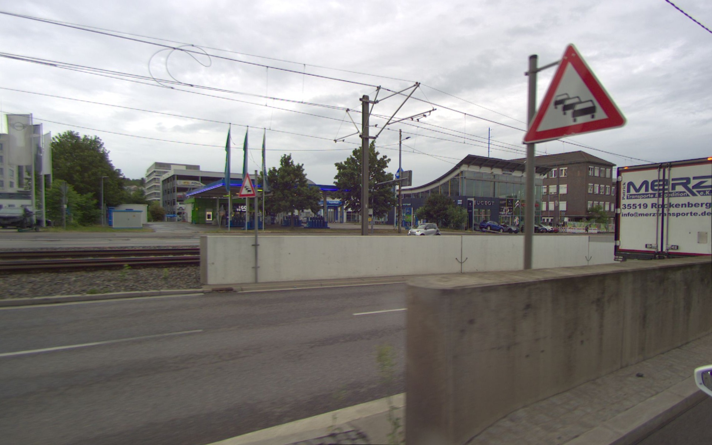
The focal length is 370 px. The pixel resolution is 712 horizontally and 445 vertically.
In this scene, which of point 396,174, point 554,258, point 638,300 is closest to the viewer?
point 638,300

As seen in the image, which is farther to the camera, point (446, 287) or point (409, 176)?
point (409, 176)

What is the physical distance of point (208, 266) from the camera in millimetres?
10402

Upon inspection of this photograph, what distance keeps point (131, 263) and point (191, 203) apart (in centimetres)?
5938

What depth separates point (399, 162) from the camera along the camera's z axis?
4426cm

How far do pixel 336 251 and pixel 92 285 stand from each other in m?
6.81

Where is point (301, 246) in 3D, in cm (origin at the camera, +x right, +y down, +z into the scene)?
(-186, 68, 1185)

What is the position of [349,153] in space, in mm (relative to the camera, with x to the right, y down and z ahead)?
(-1085, -7990, 42543)

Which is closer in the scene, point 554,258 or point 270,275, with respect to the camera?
point 270,275

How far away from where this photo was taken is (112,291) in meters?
8.67

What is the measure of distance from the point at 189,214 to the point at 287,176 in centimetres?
4144

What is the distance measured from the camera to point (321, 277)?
468 inches

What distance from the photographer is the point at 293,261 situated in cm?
1173

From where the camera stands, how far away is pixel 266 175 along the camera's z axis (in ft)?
124

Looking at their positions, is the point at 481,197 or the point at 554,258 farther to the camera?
the point at 481,197

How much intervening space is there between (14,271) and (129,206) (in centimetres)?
4444

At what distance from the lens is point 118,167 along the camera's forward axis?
5632 cm

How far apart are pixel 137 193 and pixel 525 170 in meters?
70.2

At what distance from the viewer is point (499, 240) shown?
55.8 ft

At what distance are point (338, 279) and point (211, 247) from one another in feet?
13.0

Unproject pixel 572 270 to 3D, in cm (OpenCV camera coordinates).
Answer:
(1004, 203, 1713)

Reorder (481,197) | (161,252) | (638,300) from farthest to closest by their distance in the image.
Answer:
(481,197) → (161,252) → (638,300)

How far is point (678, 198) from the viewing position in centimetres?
1039
